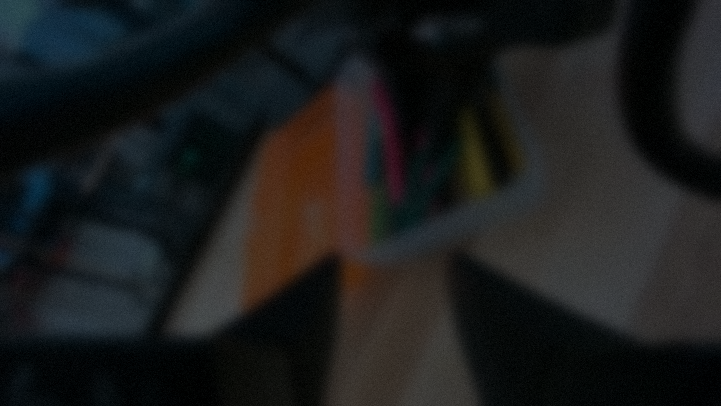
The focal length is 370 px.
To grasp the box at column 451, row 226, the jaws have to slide right.
